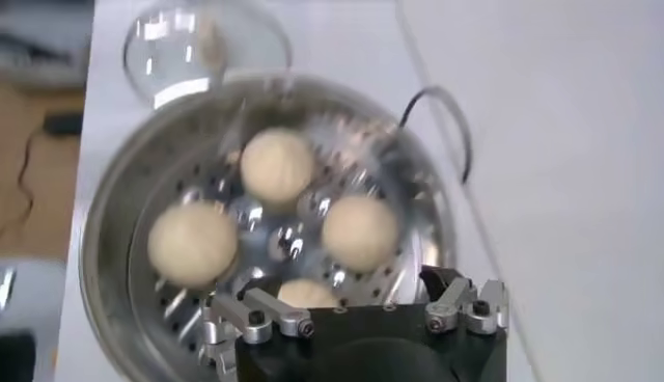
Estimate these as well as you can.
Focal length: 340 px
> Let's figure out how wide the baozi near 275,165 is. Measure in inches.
Maybe 2.8 in.
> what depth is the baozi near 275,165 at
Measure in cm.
It's about 33.1 cm away.
